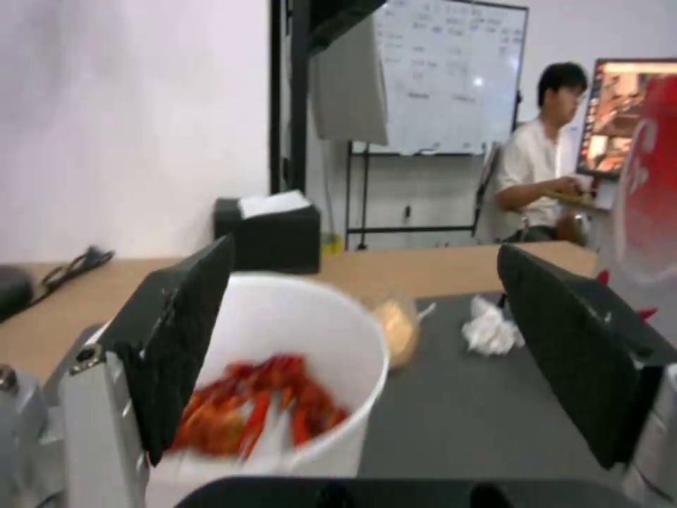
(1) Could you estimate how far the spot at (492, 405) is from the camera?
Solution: around 399 mm
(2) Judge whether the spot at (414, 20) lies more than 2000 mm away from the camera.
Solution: yes
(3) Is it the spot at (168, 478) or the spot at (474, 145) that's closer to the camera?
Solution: the spot at (168, 478)
